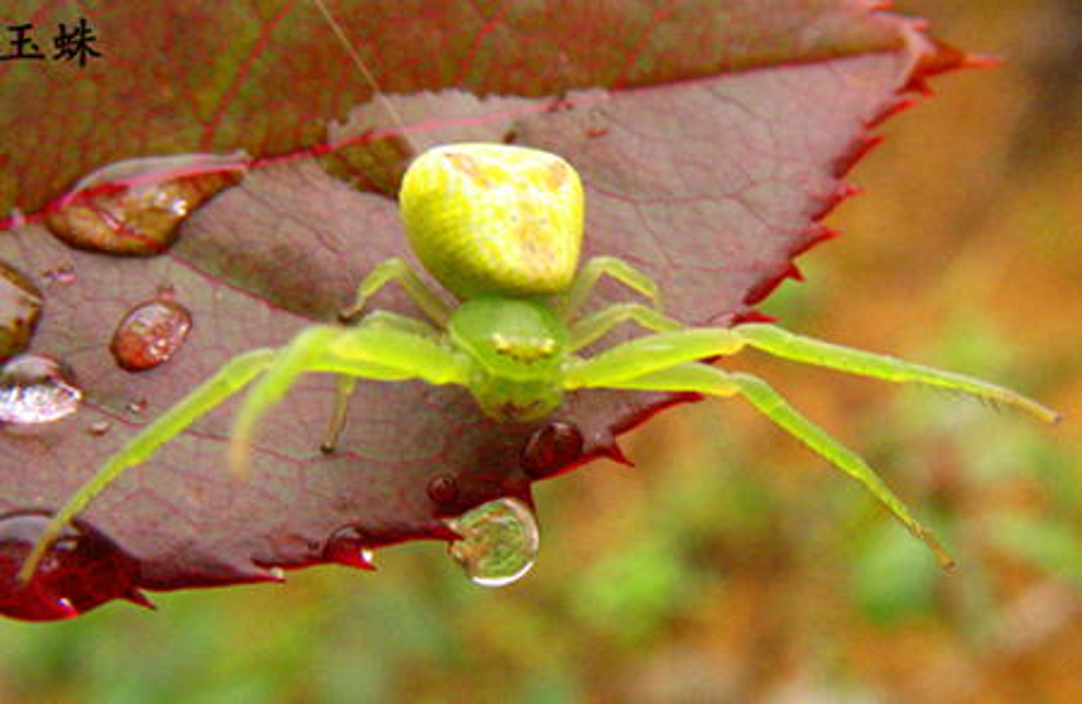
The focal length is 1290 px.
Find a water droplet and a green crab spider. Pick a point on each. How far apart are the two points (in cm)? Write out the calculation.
Water droplet: at (140, 203), depth: about 2.6 cm
Green crab spider: at (518, 332), depth: about 2.8 cm
Difference in the image plane: about 0.8 cm
Depth difference = 2.8 - 2.6 = 0.2 cm
Distance = sqrt(difference in the image plane^2 + depth difference^2) = sqrt(0.8^2 + 0.2^2) = 0.8 cm
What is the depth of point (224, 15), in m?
0.03
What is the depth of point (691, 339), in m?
0.03
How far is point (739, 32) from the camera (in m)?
0.03
